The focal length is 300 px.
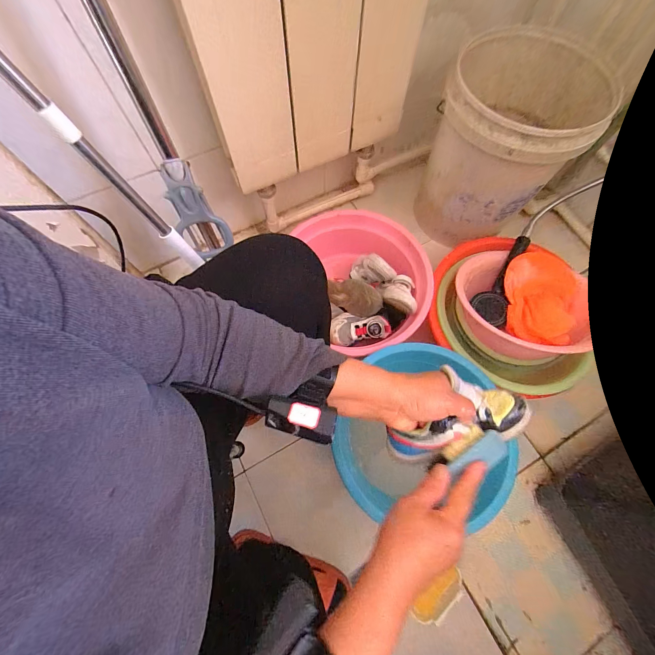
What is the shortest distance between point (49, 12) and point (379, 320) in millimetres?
682

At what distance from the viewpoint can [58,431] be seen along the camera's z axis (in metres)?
0.16

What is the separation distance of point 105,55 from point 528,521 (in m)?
1.13

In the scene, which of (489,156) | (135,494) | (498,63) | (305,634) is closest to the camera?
(135,494)

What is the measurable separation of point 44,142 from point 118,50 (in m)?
0.24

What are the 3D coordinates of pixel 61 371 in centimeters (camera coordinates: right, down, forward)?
(-14.8, 2.4, 16.6)

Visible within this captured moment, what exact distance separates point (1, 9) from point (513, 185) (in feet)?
2.74

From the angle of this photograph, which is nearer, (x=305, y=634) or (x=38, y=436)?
(x=38, y=436)

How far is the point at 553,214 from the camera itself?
922 mm

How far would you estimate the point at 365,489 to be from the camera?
54.4 cm

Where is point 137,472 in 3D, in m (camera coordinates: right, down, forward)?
(-0.125, 0.096, 0.197)

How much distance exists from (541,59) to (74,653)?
3.445 feet

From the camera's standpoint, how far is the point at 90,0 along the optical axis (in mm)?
322

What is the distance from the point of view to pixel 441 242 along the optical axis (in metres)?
0.85

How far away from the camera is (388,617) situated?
0.793 ft

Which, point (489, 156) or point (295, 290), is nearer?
point (295, 290)

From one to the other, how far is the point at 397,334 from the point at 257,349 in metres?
0.42

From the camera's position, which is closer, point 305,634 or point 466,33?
point 305,634

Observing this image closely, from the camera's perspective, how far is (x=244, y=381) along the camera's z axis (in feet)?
0.97

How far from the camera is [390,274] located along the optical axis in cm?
67.3

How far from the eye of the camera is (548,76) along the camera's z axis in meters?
0.65

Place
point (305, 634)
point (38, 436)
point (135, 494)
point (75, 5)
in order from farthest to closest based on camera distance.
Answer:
point (75, 5) → point (305, 634) → point (135, 494) → point (38, 436)

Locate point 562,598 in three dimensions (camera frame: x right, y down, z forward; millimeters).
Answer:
(458, 529, 583)
